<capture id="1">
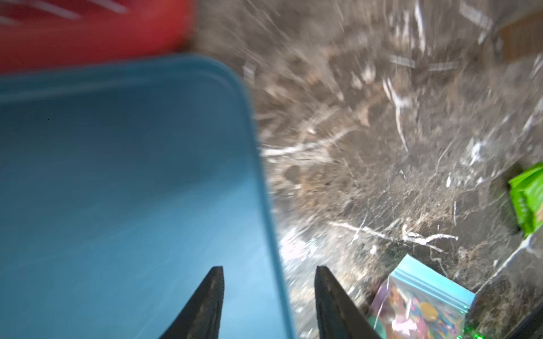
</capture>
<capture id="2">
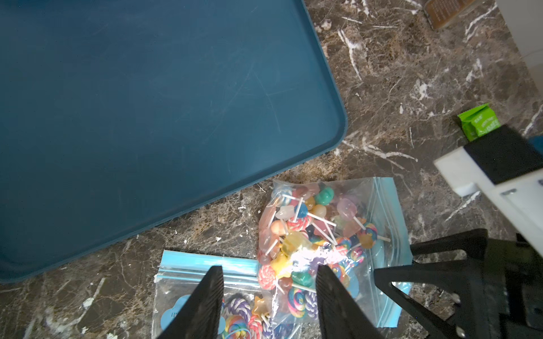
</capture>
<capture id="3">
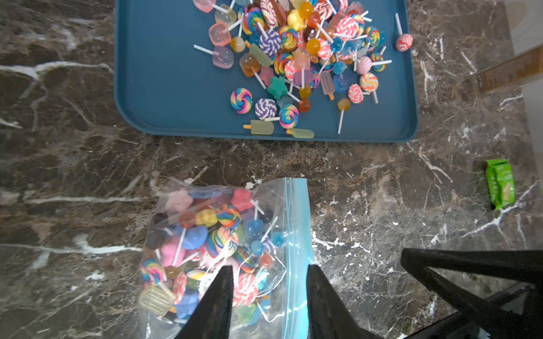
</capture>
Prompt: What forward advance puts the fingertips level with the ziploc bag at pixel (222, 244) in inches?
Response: 2.7

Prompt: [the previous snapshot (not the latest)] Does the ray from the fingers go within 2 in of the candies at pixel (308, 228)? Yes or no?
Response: No

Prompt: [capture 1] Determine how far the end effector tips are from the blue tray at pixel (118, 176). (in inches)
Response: 5.0

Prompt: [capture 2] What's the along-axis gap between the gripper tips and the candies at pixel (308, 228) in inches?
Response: 3.4

